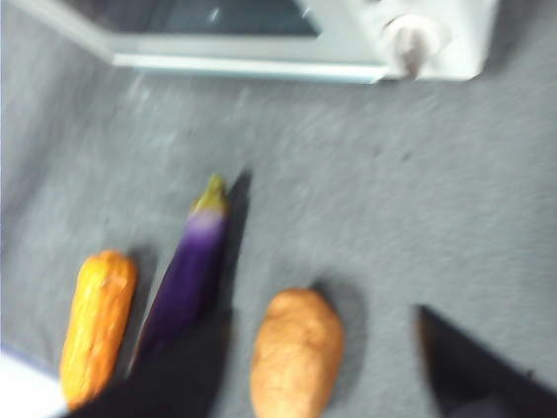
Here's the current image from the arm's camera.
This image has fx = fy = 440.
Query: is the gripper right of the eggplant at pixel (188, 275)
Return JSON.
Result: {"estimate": true}
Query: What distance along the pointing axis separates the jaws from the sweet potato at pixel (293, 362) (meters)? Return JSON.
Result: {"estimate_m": 0.116}
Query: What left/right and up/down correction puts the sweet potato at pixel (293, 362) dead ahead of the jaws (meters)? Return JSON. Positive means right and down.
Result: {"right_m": -0.019, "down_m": 0.111}
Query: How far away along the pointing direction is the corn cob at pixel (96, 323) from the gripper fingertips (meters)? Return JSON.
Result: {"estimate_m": 0.207}
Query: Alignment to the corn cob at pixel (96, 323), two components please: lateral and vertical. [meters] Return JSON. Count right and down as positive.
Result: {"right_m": -0.188, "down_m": 0.146}
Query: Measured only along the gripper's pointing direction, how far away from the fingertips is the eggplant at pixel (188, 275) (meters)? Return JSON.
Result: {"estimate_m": 0.202}
